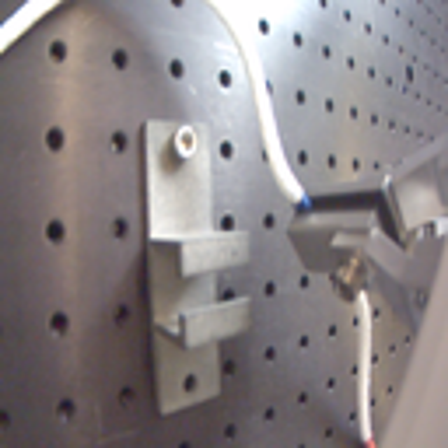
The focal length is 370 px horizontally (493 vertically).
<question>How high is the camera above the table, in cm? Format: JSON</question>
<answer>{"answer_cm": 13.3}</answer>
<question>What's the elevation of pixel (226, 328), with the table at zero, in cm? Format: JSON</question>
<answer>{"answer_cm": 2.9}</answer>
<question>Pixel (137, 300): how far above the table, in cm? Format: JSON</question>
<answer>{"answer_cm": 0.0}</answer>
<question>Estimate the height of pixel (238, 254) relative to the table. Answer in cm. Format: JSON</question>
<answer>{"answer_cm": 2.8}</answer>
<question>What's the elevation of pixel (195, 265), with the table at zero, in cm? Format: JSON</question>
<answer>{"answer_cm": 2.8}</answer>
